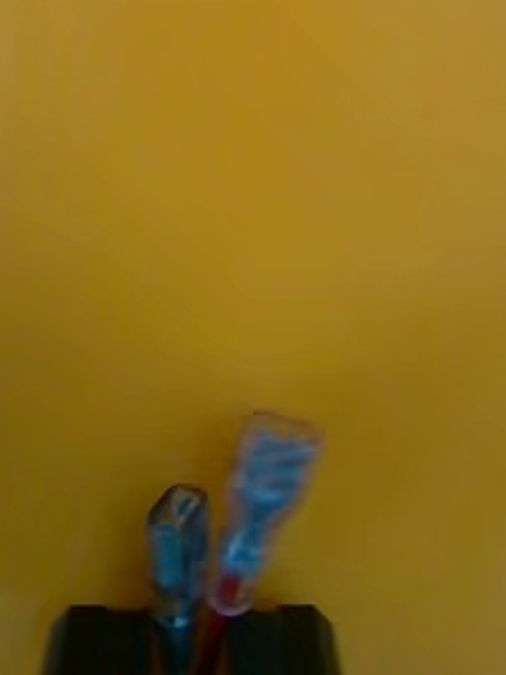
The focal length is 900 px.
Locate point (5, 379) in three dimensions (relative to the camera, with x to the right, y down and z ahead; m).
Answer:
(-0.026, 0.004, 0.097)

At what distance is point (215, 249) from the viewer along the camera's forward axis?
0.092m

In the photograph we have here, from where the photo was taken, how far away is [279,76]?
85 mm

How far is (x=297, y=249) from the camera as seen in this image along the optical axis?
92 millimetres

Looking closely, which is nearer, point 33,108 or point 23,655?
point 33,108

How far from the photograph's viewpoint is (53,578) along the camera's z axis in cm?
10.6

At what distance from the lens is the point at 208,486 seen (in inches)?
4.02

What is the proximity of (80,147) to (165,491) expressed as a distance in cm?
3.9

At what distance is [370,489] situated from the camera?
0.103 metres

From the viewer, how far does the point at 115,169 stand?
88 mm

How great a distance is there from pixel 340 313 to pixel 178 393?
0.063 feet

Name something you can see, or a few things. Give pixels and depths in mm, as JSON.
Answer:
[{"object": "bin floor", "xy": [240, 35], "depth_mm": 84}]

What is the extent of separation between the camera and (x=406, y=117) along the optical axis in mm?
87

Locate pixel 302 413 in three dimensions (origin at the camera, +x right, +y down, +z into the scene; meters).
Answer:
(0.005, 0.008, 0.099)

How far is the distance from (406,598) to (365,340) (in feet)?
0.104

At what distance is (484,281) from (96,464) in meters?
0.046

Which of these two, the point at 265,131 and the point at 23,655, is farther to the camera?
the point at 23,655
